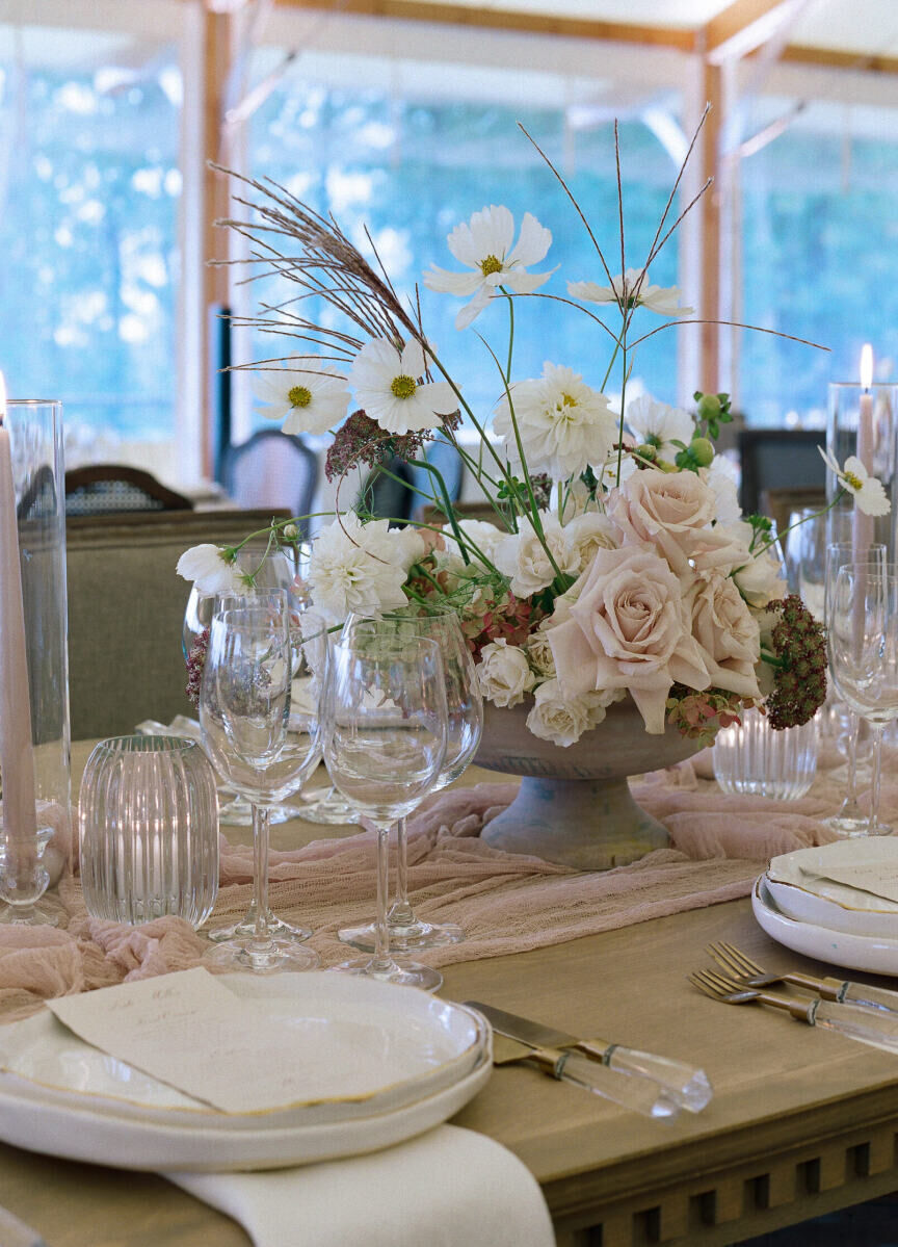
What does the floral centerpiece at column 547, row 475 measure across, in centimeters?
approximately 47.5 cm
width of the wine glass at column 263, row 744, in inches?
approximately 2.6 in
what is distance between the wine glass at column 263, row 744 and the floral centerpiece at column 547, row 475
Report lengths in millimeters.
approximately 329 mm
